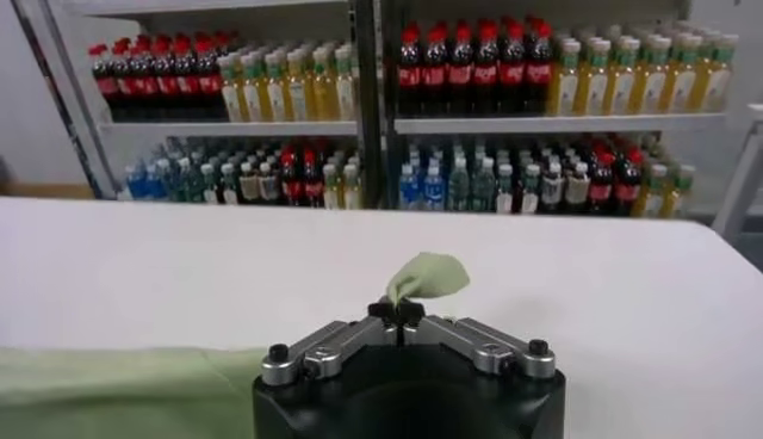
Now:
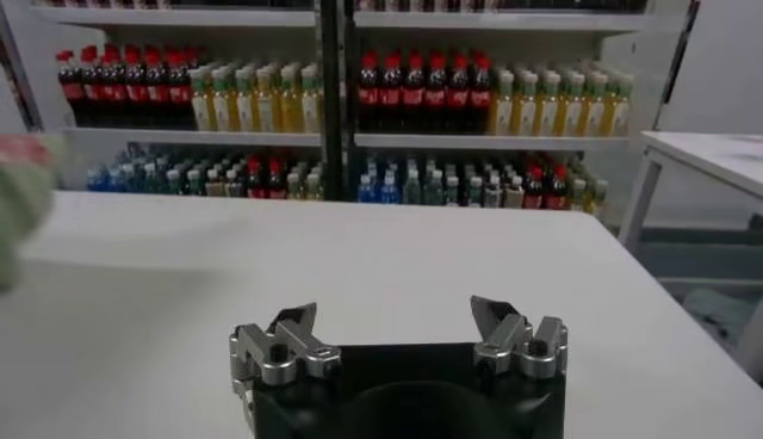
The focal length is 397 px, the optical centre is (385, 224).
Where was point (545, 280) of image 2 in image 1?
[658, 335]
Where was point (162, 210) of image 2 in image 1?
[168, 223]
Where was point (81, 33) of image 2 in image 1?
[115, 26]
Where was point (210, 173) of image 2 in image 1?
[244, 166]
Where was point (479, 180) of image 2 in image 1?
[537, 168]
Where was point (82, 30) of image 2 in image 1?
[116, 22]
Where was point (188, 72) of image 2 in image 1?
[218, 59]
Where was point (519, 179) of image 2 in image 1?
[583, 166]
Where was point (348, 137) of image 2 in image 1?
[388, 124]
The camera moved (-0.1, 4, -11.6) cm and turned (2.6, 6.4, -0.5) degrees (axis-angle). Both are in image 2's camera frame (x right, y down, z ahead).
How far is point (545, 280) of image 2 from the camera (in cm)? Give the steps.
Same point in image 1: (658, 335)
Lens distortion: small
With the camera's turn undone = (658, 335) rotated by (-2.6, -6.4, 0.5) degrees = (599, 349)
Disparity in y = 349 - 280 = 69 px
Pixels from centre = 349 - 224 = 125 px
Depth = (focal length × move down - pixels from centre × move ahead) / disparity = (397 × 4 - 125 × (-11.6)) / 69 = (1588 - (-1450)) / 69 = 3038 / 69 = 44.0 cm
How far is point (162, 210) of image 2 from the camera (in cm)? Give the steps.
Same point in image 1: (168, 223)
Lens distortion: small
With the camera's turn undone = (168, 223) rotated by (-2.6, -6.4, 0.5) degrees = (106, 239)
Disparity in x = 106 - 162 = -56 px
Pixels from centre = 106 - 385 = -279 px
Depth = (focal length × move right - pixels from centre × move ahead) / disparity = (397 × (-0.1) - (-279) × (-11.6)) / (-56) = (-39.7 - 3236.4) / (-56) = -3276.1 / (-56) = 58.5 cm
